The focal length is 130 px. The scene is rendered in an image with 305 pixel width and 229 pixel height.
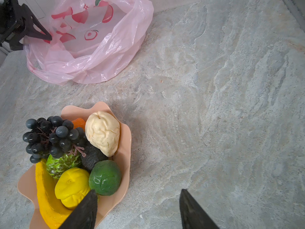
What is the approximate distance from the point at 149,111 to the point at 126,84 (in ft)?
0.37

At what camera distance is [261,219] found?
0.21m

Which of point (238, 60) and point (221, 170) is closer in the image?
point (221, 170)

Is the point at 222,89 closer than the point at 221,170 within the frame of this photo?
No

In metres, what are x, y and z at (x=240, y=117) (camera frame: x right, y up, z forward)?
(0.177, -0.007, 0.287)

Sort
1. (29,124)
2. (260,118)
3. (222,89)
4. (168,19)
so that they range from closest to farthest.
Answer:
(29,124) → (260,118) → (222,89) → (168,19)

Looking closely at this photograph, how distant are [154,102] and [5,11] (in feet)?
1.25

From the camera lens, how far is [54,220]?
17.7 cm

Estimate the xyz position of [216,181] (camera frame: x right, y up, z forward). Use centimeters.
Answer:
(11.5, -11.5, 24.2)

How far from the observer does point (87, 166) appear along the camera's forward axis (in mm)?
237

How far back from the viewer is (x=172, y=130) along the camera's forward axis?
0.964ft

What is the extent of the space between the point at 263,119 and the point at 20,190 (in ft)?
1.64

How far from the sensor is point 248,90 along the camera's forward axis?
310mm

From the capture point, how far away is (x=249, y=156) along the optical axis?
0.25 meters

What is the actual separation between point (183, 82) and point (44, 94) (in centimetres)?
45.7

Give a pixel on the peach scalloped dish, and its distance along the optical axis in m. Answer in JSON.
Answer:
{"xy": [126, 138], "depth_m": 0.236}

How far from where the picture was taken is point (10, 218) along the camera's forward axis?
0.25 meters
